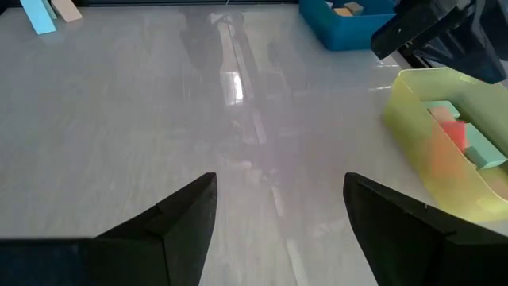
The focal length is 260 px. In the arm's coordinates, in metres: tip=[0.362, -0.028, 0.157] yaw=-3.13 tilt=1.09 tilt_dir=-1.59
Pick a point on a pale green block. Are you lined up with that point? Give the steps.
Pale green block: at (484, 154)
Spot straight below the gripper: (254, 282)
Error right in the picture ≈ 0.280 m
Error up in the picture ≈ 0.138 m
Picture right, in the arm's axes = (cos(yaw), sin(yaw)) = (cos(-3.13), sin(-3.13)) = (-1.000, -0.012)
Picture up, in the arm's axes = (-sin(yaw), cos(yaw)) = (0.012, -1.000)
Move = error right × picture right + error up × picture up = 0.280 × (-1.000, -0.012) + 0.138 × (0.012, -1.000) = (-0.278, -0.141) m
Goal = tip + move = (0.362, -0.028) + (-0.278, -0.141) = (0.084, -0.169) m
Distance to move = √((-0.278)² + (-0.141)²) = 0.312 m
Lined up (within 0.02 m)? 0.312 ≥ 0.02, so no
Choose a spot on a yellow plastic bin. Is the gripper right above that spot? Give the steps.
Yellow plastic bin: at (468, 190)
Spot straight below the gripper: (254, 282)
Error right in the picture ≈ 0.202 m
Error up in the picture ≈ 0.071 m
Picture right, in the arm's axes = (cos(yaw), sin(yaw)) = (cos(-3.13), sin(-3.13)) = (-1.000, -0.012)
Picture up, in the arm's axes = (-sin(yaw), cos(yaw)) = (0.012, -1.000)
Move = error right × picture right + error up × picture up = 0.202 × (-1.000, -0.012) + 0.071 × (0.012, -1.000) = (-0.201, -0.073) m
Goal = tip + move = (0.362, -0.028) + (-0.201, -0.073) = (0.161, -0.101) m
Distance to move = √((-0.201)² + (-0.073)²) = 0.214 m
Lined up (within 0.02 m)? 0.214 ≥ 0.02, so no
